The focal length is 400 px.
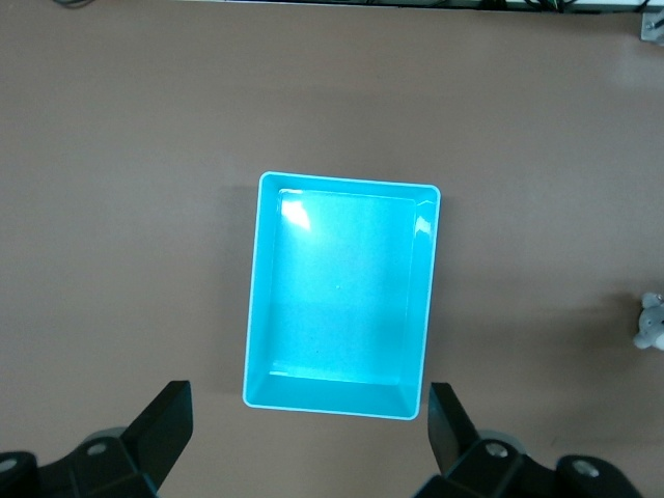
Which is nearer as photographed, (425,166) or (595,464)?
(595,464)

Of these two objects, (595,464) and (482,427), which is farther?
(482,427)

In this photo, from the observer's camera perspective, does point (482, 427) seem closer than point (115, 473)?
No

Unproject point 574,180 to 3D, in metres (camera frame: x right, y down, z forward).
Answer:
(0.379, -0.117, 0.633)

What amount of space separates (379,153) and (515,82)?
0.240 metres

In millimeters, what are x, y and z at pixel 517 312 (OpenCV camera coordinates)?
(292, 95, 642)

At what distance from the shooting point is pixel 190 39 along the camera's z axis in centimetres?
61.9

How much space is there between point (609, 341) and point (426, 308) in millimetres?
341

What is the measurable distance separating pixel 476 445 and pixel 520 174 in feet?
1.996

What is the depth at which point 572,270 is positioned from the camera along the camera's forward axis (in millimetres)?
640

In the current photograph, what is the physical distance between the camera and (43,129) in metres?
0.624

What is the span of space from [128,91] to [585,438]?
0.921 metres

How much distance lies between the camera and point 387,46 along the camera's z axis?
622mm

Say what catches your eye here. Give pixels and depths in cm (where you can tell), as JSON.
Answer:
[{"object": "blue container", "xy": [252, 311], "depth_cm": 55.1}, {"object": "plush toy", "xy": [652, 322]}]

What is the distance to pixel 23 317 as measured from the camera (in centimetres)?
63.7

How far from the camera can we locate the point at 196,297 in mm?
638

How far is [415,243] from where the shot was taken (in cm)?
62.8

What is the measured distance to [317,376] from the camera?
25.45 inches
